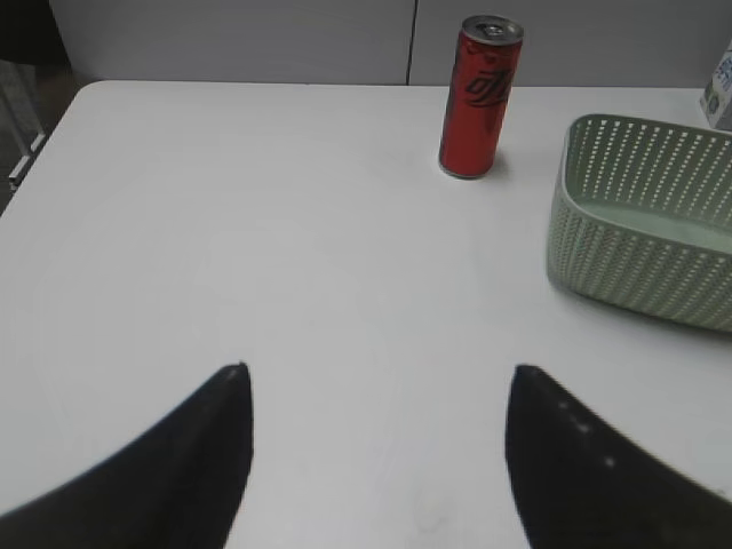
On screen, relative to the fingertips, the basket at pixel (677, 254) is higher.
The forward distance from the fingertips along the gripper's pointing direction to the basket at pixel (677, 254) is 9 in.
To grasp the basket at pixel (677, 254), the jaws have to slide right.
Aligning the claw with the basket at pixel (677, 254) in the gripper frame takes 7 in right and 2 in down.
